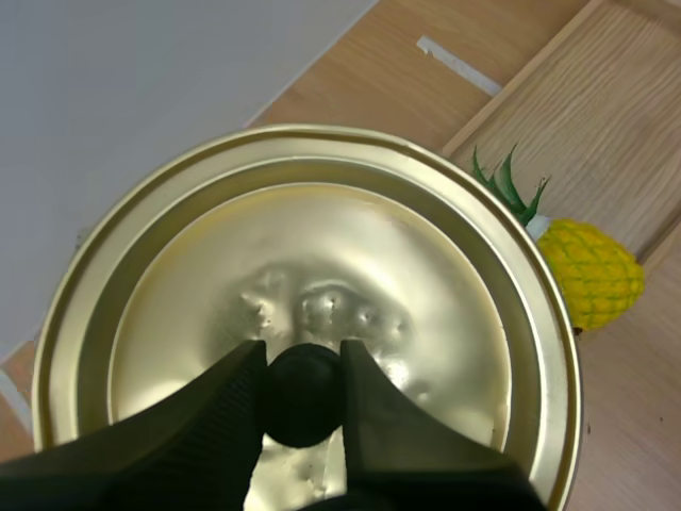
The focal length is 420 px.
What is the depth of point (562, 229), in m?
0.244
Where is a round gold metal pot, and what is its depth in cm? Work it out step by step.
Position in the image: (280, 234)
Endpoints: (67, 273), (570, 332)
Span in the image = √((570 − 67)² + (332 − 273)²) = 506 px
Physical span ≈ 16.3 cm
Distance = focal length × physical span ÷ span in the image = 420 × 16.3 ÷ 506 = 13.5 cm
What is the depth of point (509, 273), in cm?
13.5
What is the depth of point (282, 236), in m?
0.147
